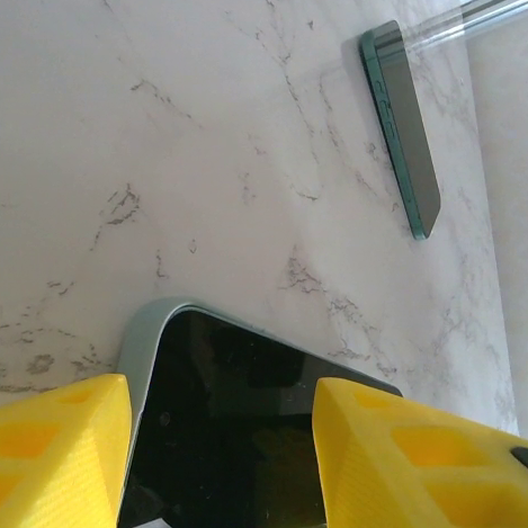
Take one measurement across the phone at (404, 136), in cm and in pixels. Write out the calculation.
Actual size ≈ 14.4 cm
Edge pixels: (377, 27), (429, 234)
Size in pixels = √((429 - 377)² + (234 - 27)²) = 213 px
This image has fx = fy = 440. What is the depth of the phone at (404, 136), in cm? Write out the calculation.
Depth = focal length × actual size / size in pixels = 440 × 14.4 / 213 = 29.7 cm
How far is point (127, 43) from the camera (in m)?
0.124
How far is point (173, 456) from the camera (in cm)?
10.8
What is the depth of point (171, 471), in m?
0.106
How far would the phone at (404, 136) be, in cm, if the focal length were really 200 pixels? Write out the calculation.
Depth = focal length × actual size / size in pixels = 200 × 14.4 / 213 = 13.5 cm
